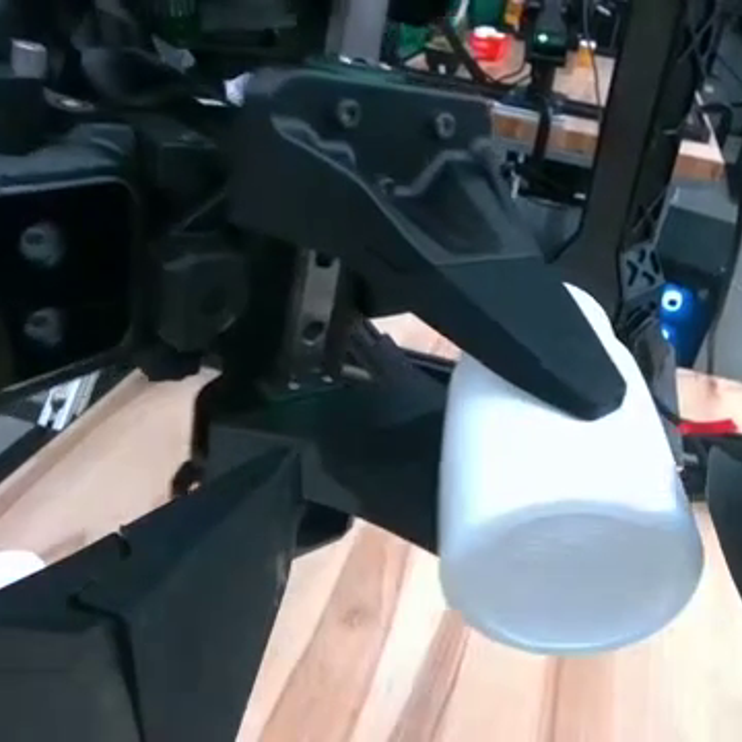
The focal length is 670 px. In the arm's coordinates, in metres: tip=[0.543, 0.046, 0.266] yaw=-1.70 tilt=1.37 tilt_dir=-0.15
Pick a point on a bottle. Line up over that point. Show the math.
Bottle: at (569, 536)
Where the gripper would land: (520, 482)
Offset right in the image: about 0.005 m
Offset up in the image: about -0.015 m
Image right, in the arm's axes = (cos(yaw), sin(yaw)) = (cos(-1.70), sin(-1.70)) = (-0.129, -0.992)
Image up, in the arm's axes = (-sin(yaw), cos(yaw)) = (0.992, -0.129)
Move = offset right * image right + offset up * image up = 0.005 * (-0.129, -0.992) + (-0.015) * (0.992, -0.129) = (-0.016, -0.003) m
Goal = tip + move = (0.543, 0.046) + (-0.016, -0.003) = (0.527, 0.043) m
Distance to move = sqrt((-0.016)^2 + (-0.003)^2) = 0.016 m
Lined up already (within 0.02 m)? 0.016 < 0.02, so yes
